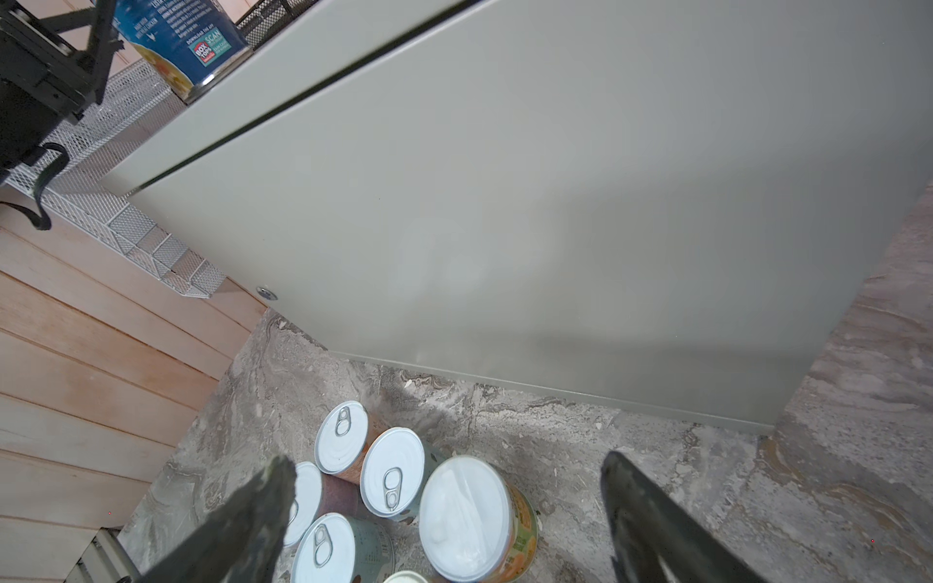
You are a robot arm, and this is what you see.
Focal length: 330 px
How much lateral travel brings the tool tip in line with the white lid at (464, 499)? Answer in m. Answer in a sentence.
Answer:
For the fingers to line up with the white lid at (464, 499), the hand should shift 0.019 meters to the right.
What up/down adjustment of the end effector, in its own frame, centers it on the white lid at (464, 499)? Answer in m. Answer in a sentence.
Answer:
The gripper's vertical error to the white lid at (464, 499), expressed in its own frame, is 0.161 meters down.
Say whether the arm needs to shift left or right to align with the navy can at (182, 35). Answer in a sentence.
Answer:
To grasp the navy can at (182, 35), the jaws have to slide left.
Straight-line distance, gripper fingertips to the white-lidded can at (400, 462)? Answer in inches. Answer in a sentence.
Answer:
The white-lidded can at (400, 462) is located 10.1 inches from the end effector's fingertips.
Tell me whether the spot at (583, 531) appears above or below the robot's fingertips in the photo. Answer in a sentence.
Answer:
The spot at (583, 531) appears below the robot's fingertips in the photo.
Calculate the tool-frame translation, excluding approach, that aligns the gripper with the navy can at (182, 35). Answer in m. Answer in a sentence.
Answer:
To line the gripper up with the navy can at (182, 35) in its own frame, it should move 0.218 meters to the left and 0.142 meters up.
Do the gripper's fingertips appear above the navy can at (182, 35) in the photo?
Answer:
No.
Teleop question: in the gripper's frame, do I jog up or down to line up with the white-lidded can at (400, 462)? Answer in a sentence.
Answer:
To aim directly at the white-lidded can at (400, 462), the end effector must shift, in its own frame, down.
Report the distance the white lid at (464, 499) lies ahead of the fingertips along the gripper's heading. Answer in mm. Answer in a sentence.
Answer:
The white lid at (464, 499) lies ahead of the gripper tips, along the gripper axis, by 92 millimeters.
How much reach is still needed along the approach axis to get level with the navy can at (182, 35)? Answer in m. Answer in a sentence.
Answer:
Counting only the direction the gripper points, the navy can at (182, 35) is ahead of the jaw tips by 0.279 meters.
